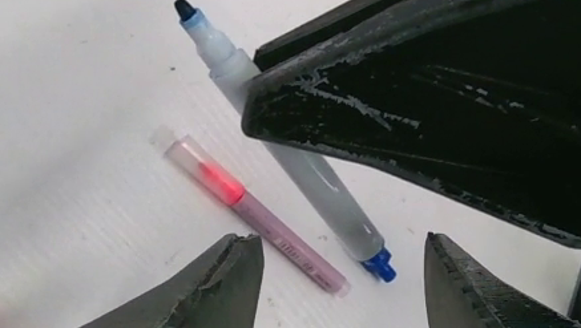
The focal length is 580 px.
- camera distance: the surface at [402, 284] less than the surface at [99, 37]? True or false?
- false
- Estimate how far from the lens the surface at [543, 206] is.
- Maybe 0.122 meters.
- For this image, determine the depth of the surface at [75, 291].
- Approximately 0.241 meters.
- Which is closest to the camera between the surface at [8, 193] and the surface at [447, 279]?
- The surface at [447, 279] is closer to the camera.
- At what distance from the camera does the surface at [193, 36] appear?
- About 0.118 meters.
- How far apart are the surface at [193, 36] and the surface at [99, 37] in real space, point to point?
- Approximately 0.181 meters.
